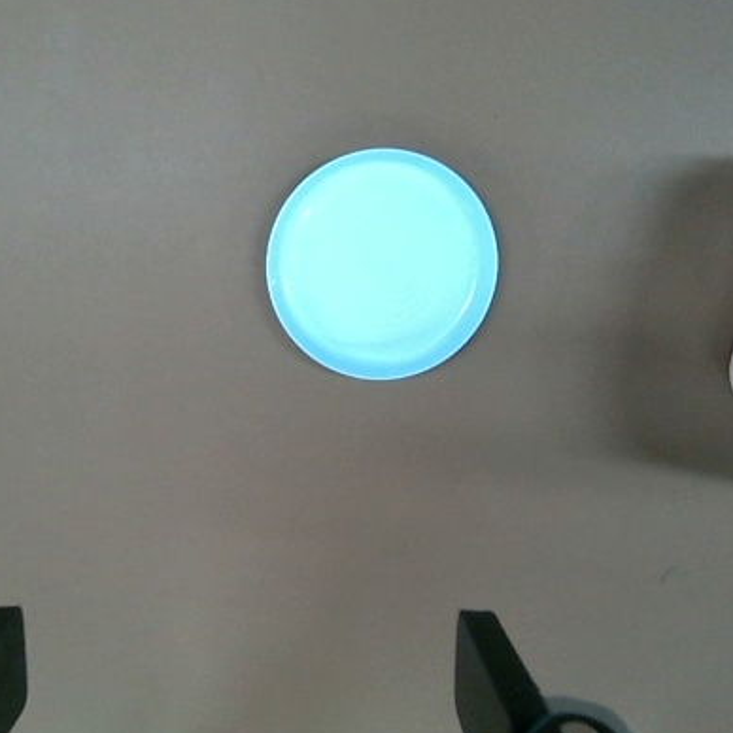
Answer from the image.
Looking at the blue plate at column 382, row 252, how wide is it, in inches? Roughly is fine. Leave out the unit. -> 7
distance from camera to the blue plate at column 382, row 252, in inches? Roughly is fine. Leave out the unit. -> 24
